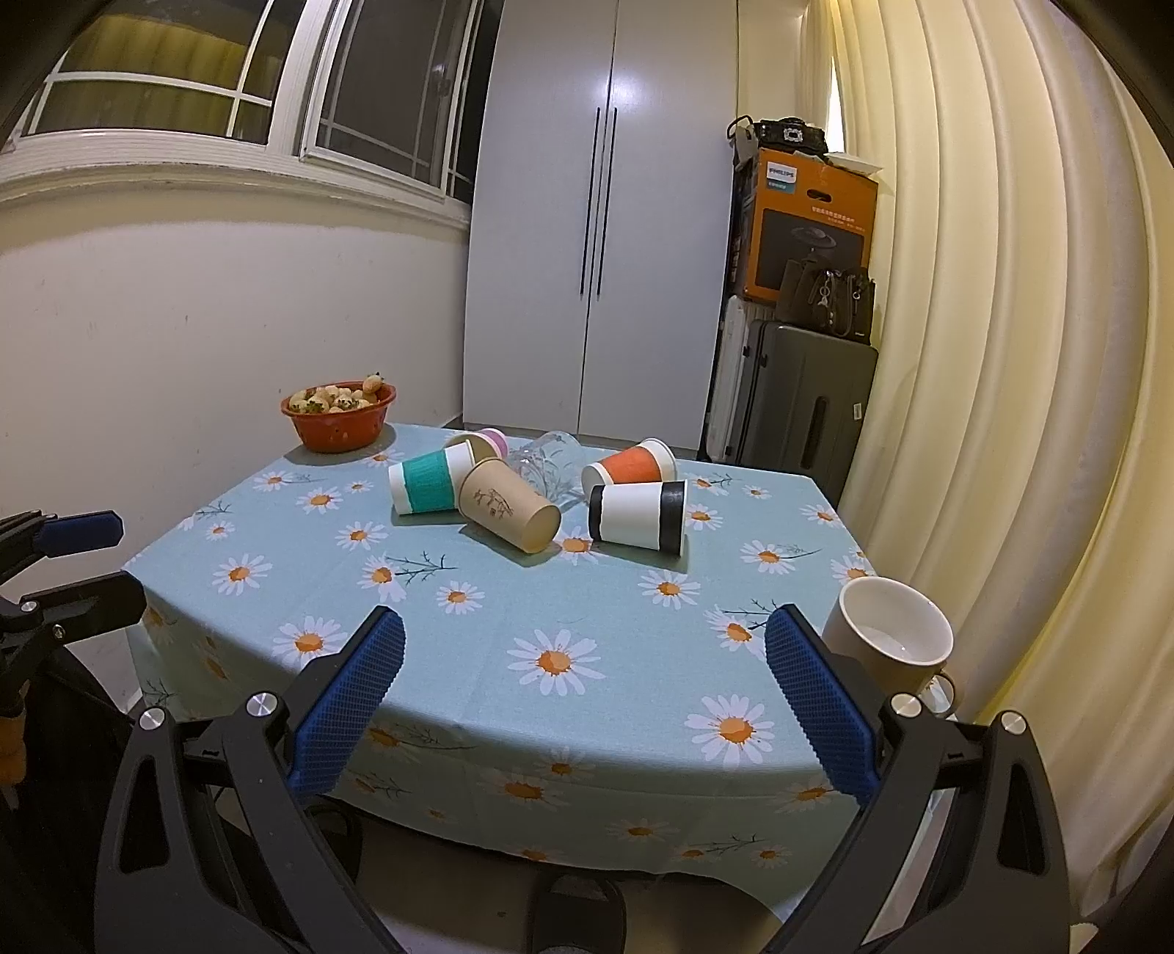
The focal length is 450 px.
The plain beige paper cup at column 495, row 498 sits forty-one centimetres from the camera.
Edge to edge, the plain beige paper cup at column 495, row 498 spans six centimetres.
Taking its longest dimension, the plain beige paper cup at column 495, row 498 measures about ten centimetres.
